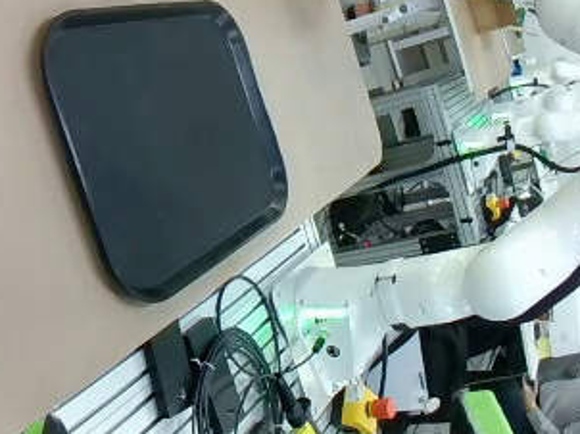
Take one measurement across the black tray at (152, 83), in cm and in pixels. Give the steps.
True size ≈ 26.6 cm
Edge pixels: (127, 9), (211, 266)
Size in the image = √((211 - 127)² + (266 - 9)²) = 270 px
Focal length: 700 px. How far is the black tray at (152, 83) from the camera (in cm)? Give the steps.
Depth = focal length · true size / size in the image = 700 · 26.6 / 270 = 69.0 cm
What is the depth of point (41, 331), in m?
0.50
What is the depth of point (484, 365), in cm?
275.2
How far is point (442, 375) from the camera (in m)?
2.42
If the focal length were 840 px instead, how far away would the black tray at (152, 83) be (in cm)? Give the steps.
Depth = focal length · true size / size in the image = 840 · 26.6 / 270 = 82.8 cm
